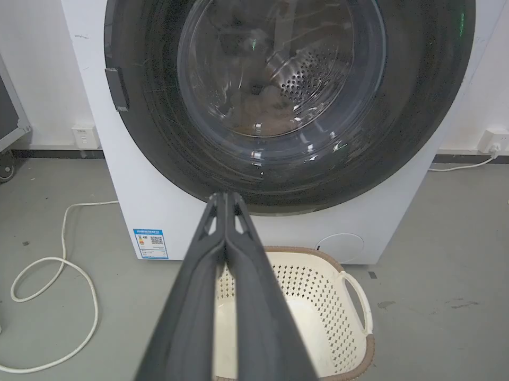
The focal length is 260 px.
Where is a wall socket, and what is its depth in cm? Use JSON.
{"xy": [496, 136], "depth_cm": 98.2}
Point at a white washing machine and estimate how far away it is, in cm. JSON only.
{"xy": [279, 101], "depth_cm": 44.7}
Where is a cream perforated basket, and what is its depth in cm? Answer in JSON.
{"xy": [338, 337], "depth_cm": 48.3}
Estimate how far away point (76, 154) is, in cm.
114.9
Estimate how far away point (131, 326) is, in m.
0.559
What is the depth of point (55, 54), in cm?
89.9
